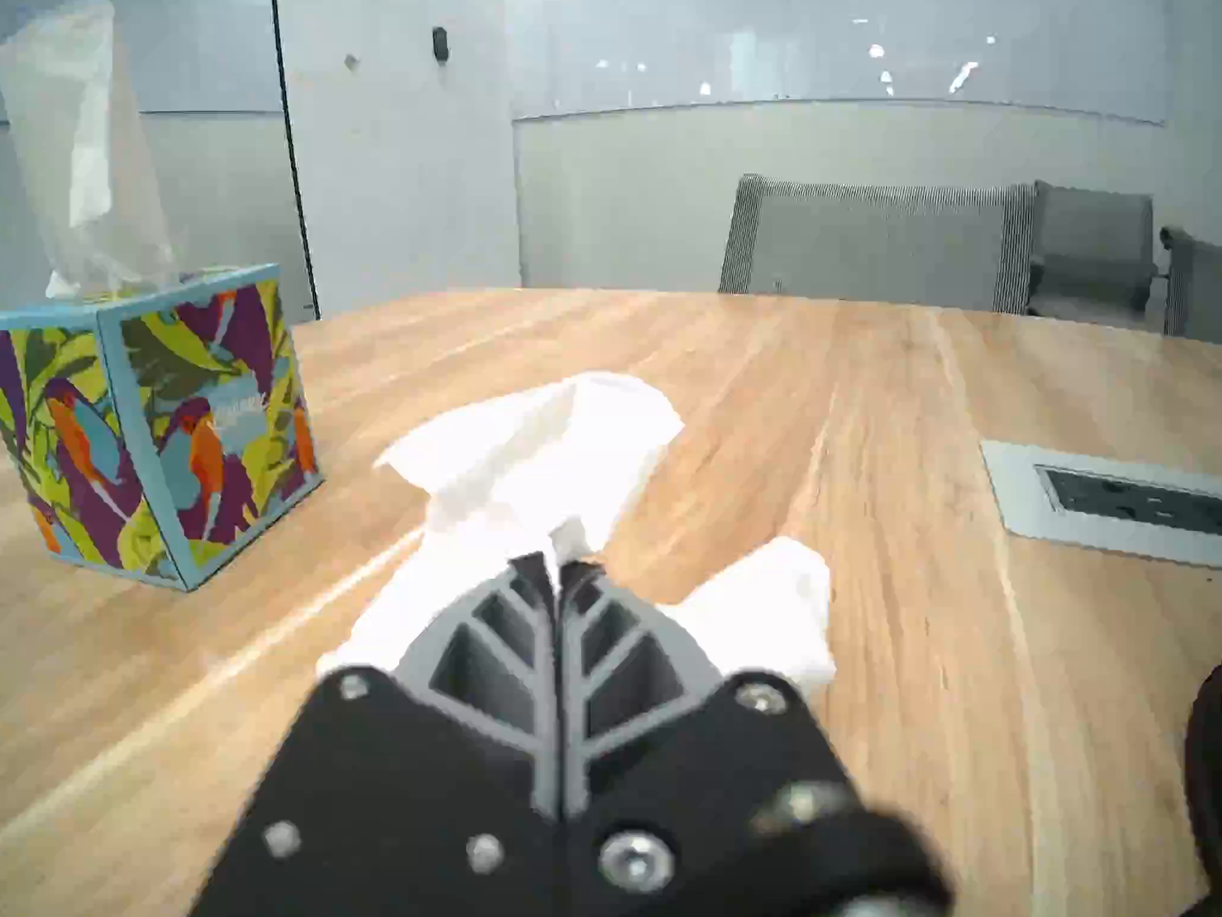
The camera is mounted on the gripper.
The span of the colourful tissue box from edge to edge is 0.15 m.
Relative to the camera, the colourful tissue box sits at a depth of 0.22 m.
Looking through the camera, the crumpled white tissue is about 0.15 m away.
